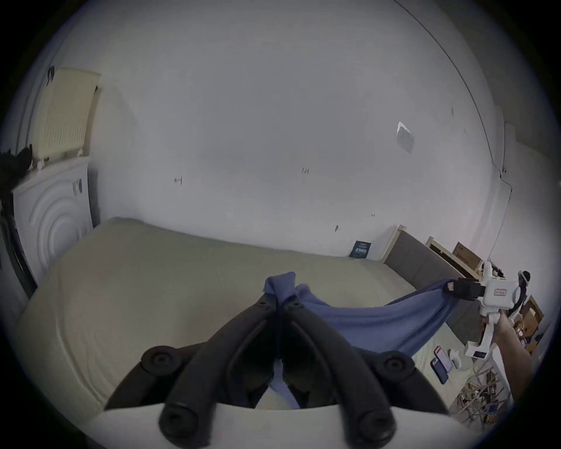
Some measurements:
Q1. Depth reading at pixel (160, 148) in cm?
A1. 63.2 cm

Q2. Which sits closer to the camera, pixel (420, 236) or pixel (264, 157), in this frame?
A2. Pixel (264, 157)

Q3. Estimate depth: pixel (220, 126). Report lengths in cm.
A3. 66.2 cm

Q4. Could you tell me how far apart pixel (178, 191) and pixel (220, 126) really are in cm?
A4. 39.1 cm

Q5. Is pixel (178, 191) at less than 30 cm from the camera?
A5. No

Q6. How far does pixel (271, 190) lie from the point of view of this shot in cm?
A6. 85.4 cm

